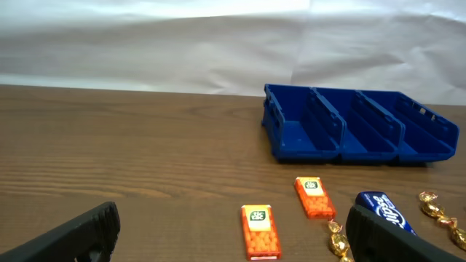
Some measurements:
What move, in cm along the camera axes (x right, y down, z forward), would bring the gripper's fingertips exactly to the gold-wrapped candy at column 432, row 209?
(27.9, 7.1, 22.3)

